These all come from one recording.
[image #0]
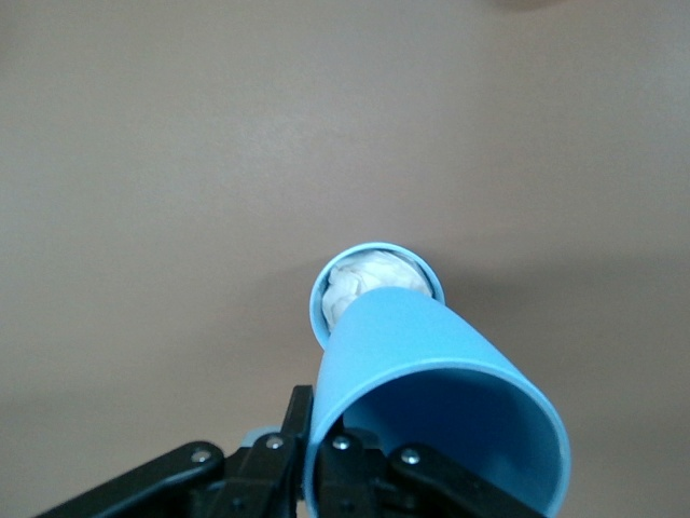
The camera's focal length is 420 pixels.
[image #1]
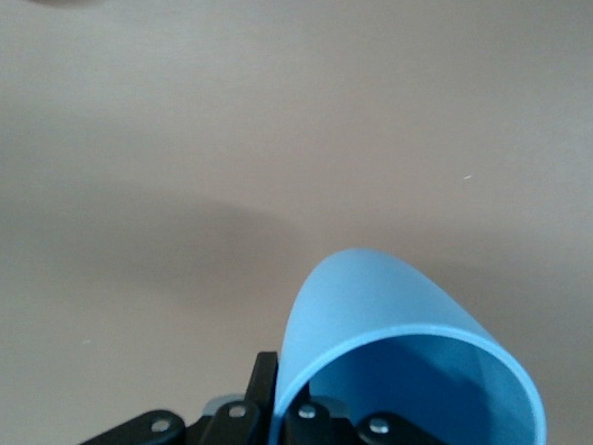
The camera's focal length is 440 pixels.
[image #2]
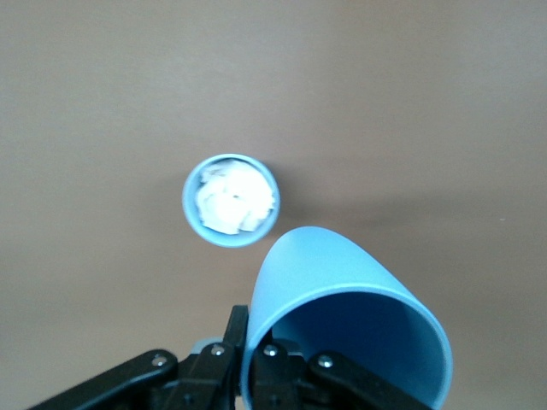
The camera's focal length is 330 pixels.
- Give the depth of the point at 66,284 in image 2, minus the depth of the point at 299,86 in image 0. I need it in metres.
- 0.074 metres.
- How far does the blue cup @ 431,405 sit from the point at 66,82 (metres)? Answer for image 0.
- About 0.378 metres.
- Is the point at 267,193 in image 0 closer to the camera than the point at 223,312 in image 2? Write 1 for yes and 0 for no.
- 1
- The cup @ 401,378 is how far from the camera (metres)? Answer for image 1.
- About 0.191 metres.
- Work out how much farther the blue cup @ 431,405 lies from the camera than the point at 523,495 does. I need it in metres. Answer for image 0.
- About 0.060 metres.
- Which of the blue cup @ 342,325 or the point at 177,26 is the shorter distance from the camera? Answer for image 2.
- The blue cup @ 342,325.
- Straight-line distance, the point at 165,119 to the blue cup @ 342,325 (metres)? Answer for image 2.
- About 0.287 metres.
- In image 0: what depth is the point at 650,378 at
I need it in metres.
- About 0.343 metres.
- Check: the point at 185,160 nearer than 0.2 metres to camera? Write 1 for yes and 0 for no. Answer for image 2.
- 0
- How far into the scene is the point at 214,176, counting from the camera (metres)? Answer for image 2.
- About 0.301 metres.
